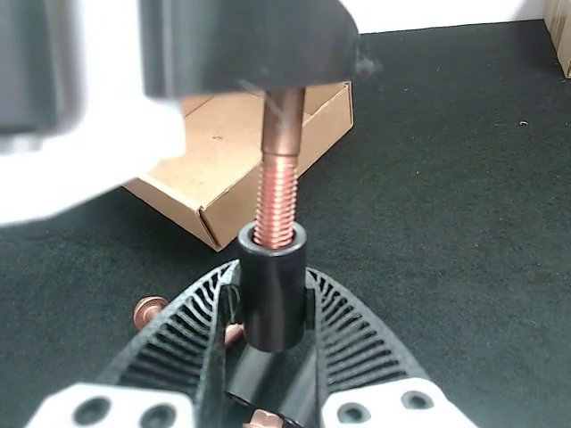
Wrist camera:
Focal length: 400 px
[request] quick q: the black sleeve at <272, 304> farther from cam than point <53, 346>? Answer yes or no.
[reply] no
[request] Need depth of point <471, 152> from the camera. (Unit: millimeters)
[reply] 298 millimeters
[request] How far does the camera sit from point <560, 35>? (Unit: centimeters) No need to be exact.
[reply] 35 centimeters
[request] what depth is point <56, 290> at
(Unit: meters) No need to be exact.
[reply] 0.29 meters
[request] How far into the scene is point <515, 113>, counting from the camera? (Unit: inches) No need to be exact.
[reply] 12 inches
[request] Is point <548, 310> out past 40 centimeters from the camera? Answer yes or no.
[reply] no
